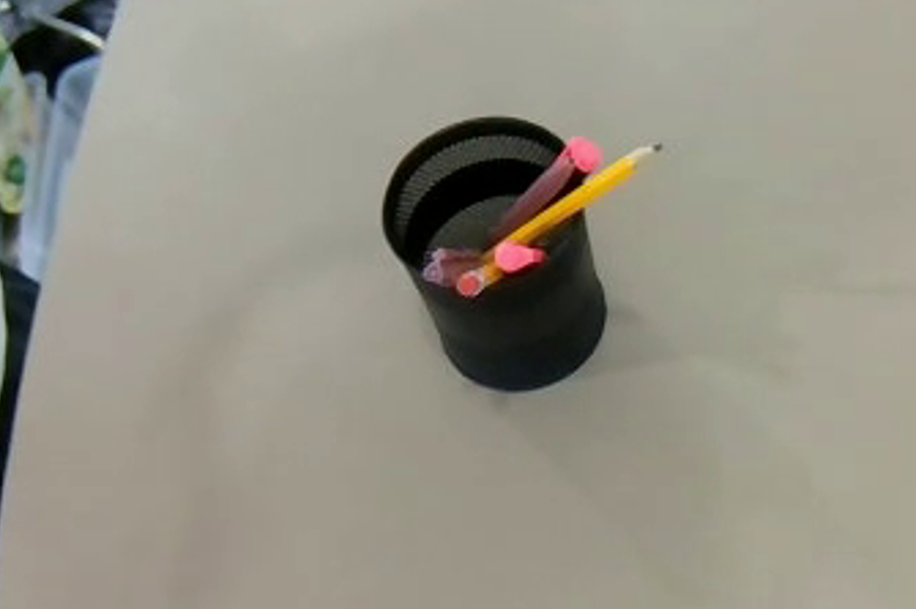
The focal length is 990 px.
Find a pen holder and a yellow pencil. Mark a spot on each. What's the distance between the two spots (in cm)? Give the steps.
Pen holder: at (515, 337), depth ~ 41.7 cm
Yellow pencil: at (594, 187), depth ~ 35.4 cm
Gap in the image plane ~ 5.9 cm
Depth gap = 41.7 - 35.4 = 6.3 cm
Distance = sqrt(gap in the image plane**2 + depth gap**2) = sqrt(5.9**2 + 6.3**2) = 8.6 cm
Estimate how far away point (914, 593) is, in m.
0.40
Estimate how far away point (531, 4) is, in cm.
55.7
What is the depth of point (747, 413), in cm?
44.4
